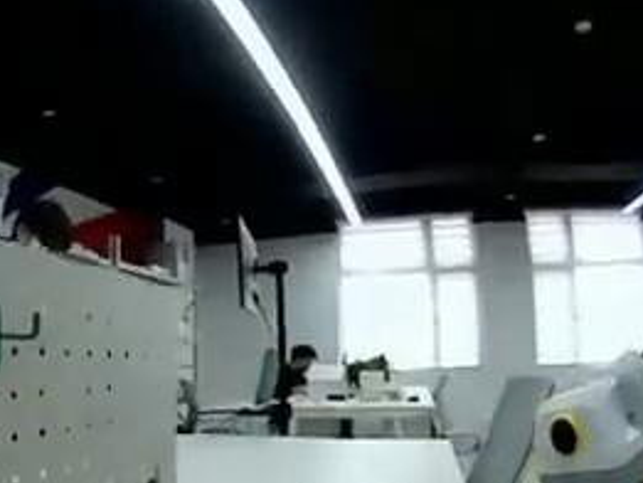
In this image, the depth of pixel (80,363) is roughly 1.1ft.
Pixel (503,427) is at a depth of 3.5ft.
In camera coordinates, pixel (136,422) has a depth of 1.3ft.
In this image, the depth of pixel (572,294) is roughly 18.9ft.
The distance of pixel (353,365) from pixel (503,427) is about 10.3ft.
